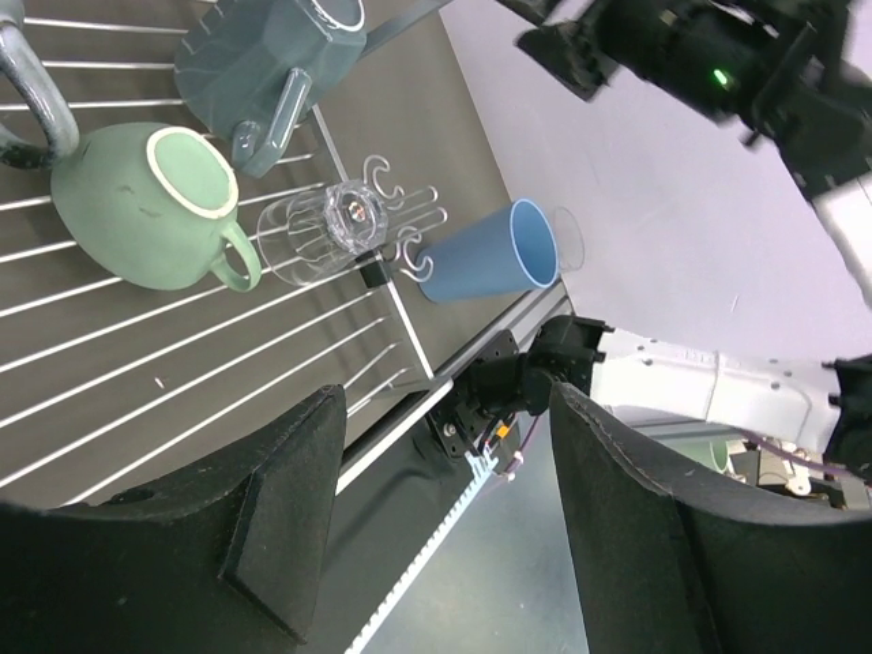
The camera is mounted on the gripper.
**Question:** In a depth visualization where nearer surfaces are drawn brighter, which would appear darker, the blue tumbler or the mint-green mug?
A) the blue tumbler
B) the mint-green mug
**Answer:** A

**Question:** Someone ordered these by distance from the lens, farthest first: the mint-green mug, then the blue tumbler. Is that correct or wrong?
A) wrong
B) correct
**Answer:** A

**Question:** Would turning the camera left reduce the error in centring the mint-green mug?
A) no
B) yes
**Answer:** B

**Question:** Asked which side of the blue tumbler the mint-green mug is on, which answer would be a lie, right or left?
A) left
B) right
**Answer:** B

